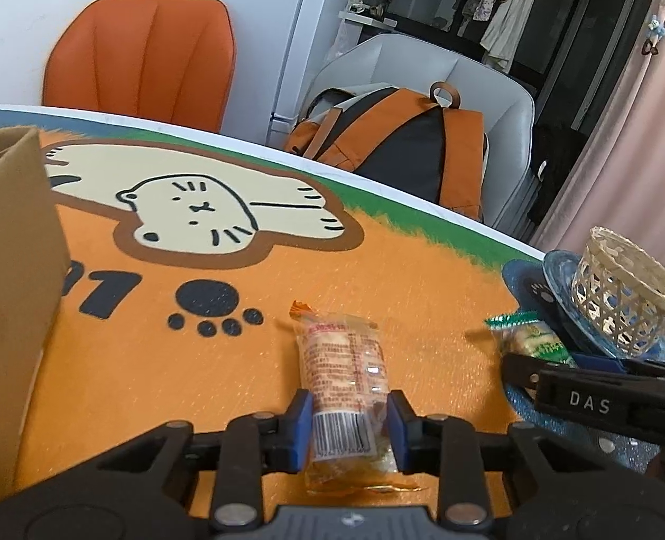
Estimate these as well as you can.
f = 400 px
the depth at pixel 464,44?
1. 2474 mm
2. 1134 mm
3. 1675 mm
1
Range to pixel 626,222?
1. 2927 mm
2. 1924 mm
3. 1265 mm
4. 831 mm
3
Less than 88 mm between the lens and pixel 67,357?
1. No
2. Yes
1
Measure the straight-line distance from pixel 112,105 to pixel 464,44.
1. 4481 mm
2. 2594 mm
2
When you look at this picture and think about how far things are from the camera, which would you say is nearer, pixel 112,105 or pixel 464,171?
1. pixel 464,171
2. pixel 112,105
1
Where along the depth axis is pixel 387,450, counting from the camera?
1. 207 mm
2. 84 mm
3. 132 mm
3
What's the z-distance of pixel 138,183 from the camera?
1. 170 mm
2. 498 mm
3. 291 mm
4. 99 mm
3
How far is pixel 387,450 away from pixel 67,357?
1. 154 mm
2. 261 mm
1
